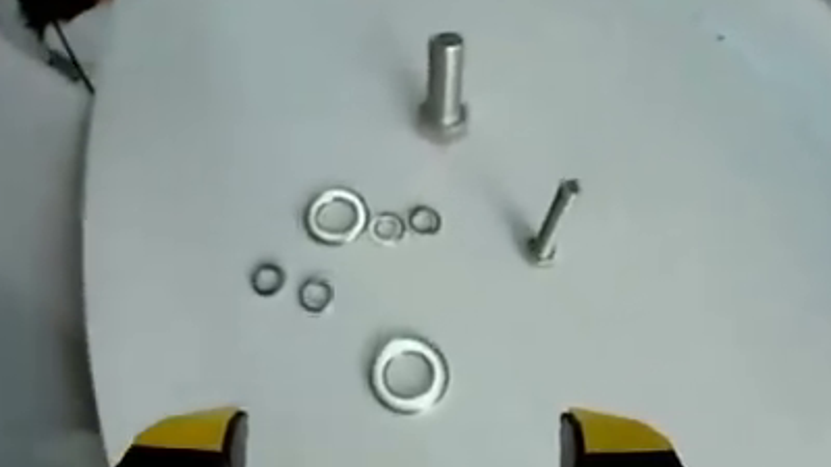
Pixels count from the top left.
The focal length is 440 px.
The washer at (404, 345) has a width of 34mm.
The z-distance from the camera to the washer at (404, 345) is 196mm.
